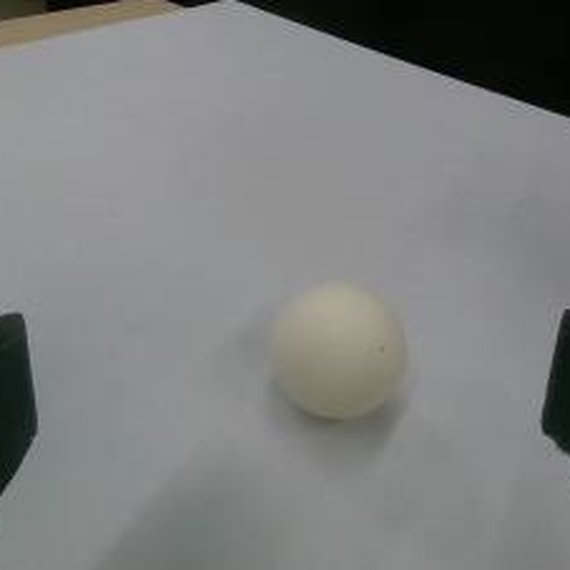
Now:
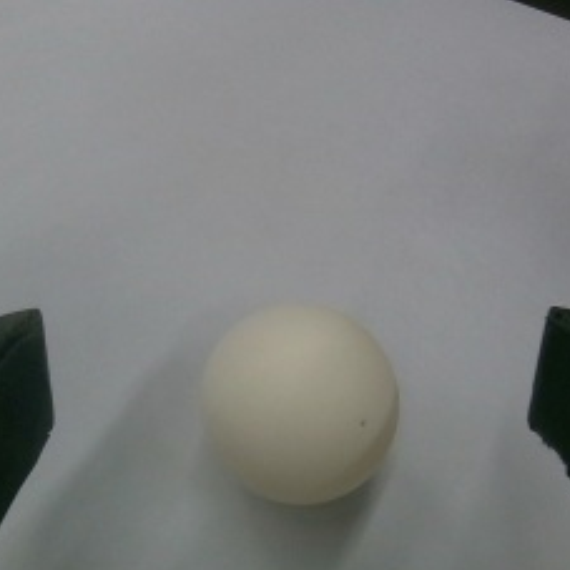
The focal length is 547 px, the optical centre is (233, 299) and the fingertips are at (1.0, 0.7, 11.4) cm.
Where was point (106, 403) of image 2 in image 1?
[187, 362]
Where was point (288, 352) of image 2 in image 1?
[331, 305]
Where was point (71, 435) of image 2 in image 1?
[150, 389]
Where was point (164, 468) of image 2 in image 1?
[233, 403]
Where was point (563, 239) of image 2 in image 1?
[538, 269]
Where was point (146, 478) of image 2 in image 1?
[220, 409]
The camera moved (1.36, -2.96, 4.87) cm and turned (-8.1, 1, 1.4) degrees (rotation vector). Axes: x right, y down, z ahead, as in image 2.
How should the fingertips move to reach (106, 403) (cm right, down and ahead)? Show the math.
In image 1: (187, 362)
Lens distortion: small
Without the rotation = (187, 362) rotated by (8.1, -1, -1.4) degrees = (178, 286)
Shift in y = 286 - 403 = -117 px
Pixels from centre = 286 - 299 = -13 px
Depth = (focal length * move down - pixels from centre * move ahead) / shift = (547 * (-2.96) - (-13) * 4.87) / (-117) = (-1619.12 - (-63.31)) / (-117) = -1555.81 / (-117) = 13.3 cm
Right of the camera = (x - centre x) * depth / focal length = (106 - 233) * 13.3 / 547 = -3.1 cm
Down from the camera = (y - centre y) * depth / focal length = (403 - 299) * 13.3 / 547 = 2.5 cm
From the fingertips = (right, down, depth) - fingertips = (-3.1, 2.5, 13.3) - (1.0, 0.7, 11.4) = (-4.1, 1.8, 1.9) cm
Is that point where the fingertips would close? no
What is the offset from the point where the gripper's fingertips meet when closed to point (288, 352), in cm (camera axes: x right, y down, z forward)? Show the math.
In image 1: (331, 305)
Lens distortion: small
Without the rotation = (331, 305) rotated by (8.1, -1, -1.4) degrees = (321, 225)
Shift in y = 225 - 352 = -127 px
Pixels from centre = 225 - 299 = -74 px
Depth = (focal length * move down - pixels from centre * move ahead) / shift = (547 * (-2.96) - (-74) * 4.87) / (-127) = (-1619.12 - (-360.38)) / (-127) = -1258.74 / (-127) = 9.9 cm
Right of the camera = (x - centre x) * depth / focal length = (288 - 233) * 9.9 / 547 = 1.0 cm
Down from the camera = (y - centre y) * depth / focal length = (352 - 299) * 9.9 / 547 = 1.0 cm
From the fingertips = (right, down, depth) - fingertips = (1.0, 1.0, 9.9) - (1.0, 0.7, 11.4) = (0.0, 0.3, -1.5) cm
Is that point where the fingertips would close? yes
